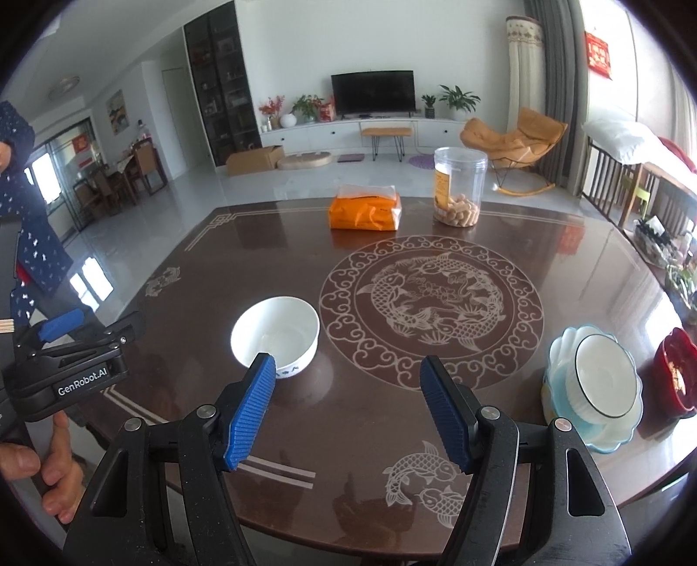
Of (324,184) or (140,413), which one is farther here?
(324,184)

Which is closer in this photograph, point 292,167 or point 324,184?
point 324,184

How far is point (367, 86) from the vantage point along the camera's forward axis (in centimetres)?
223.7

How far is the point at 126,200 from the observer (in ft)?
10.120

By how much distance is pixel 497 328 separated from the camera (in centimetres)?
33.6

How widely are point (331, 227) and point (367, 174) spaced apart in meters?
1.841

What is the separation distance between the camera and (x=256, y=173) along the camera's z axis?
2709 mm

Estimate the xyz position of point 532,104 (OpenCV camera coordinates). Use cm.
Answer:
(181.2, -175.8, 162.9)

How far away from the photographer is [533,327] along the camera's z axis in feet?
1.064

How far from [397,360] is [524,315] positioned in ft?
0.710

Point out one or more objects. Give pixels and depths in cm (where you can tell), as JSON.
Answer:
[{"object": "dark wooden table", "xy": [357, 418], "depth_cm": 27.6}, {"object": "red dish", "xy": [675, 375]}, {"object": "white black-rimmed bowl", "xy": [606, 379]}, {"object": "pale blue scalloped dish", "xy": [562, 392], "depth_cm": 23.2}, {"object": "orange tissue pack", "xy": [364, 211], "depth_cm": 53.4}, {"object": "cluttered side table", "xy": [662, 244]}]

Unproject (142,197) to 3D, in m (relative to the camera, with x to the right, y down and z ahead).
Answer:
(-3.255, -1.470, 3.257)

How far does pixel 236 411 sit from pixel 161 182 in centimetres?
480.0

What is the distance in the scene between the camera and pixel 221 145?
2.861 metres

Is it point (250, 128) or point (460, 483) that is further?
point (250, 128)

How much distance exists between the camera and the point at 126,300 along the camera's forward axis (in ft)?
4.717

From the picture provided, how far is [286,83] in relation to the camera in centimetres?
235.5

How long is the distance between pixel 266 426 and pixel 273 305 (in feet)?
0.516
